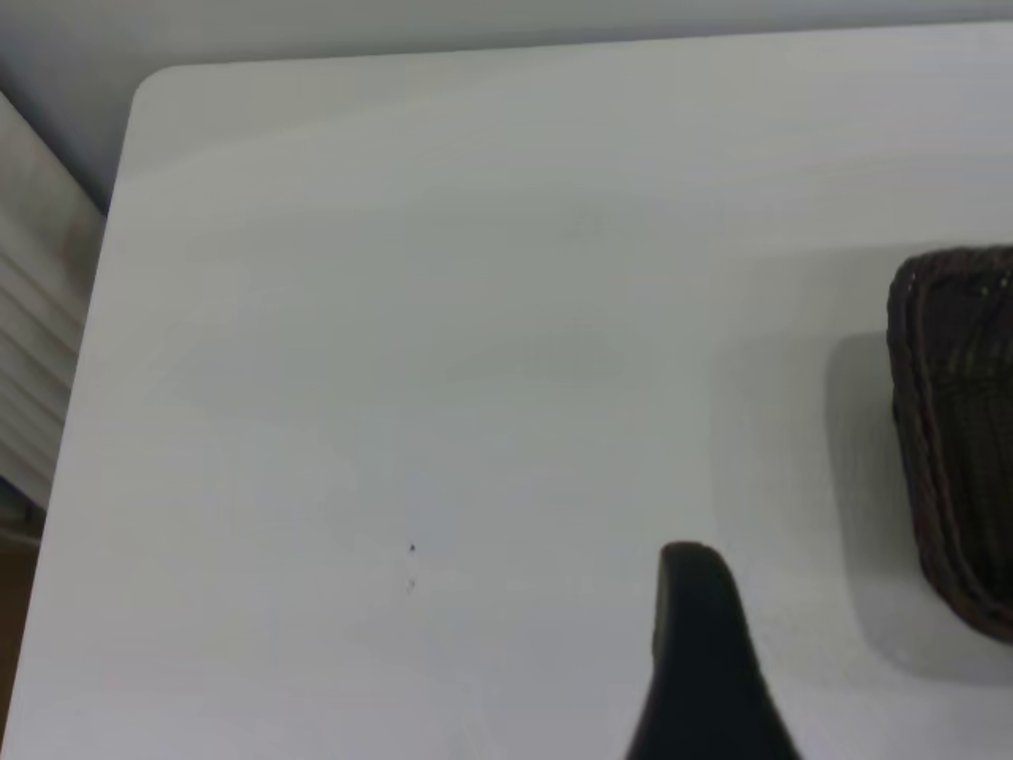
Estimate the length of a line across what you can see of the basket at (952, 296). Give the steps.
Physical size ~ 16.9 cm
Edge pixels: (950, 250), (950, 605)
Size in the image = 605 - 250 = 355 px
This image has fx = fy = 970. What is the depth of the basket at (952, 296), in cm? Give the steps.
Distance = focal length * physical size / size in the image = 970 * 16.9 / 355 = 46.2 cm
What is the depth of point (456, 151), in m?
0.65
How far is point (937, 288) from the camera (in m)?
0.48
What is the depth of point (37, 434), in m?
0.76
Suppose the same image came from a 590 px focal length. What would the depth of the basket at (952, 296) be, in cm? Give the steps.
Distance = focal length * physical size / size in the image = 590 * 16.9 / 355 = 28.1 cm
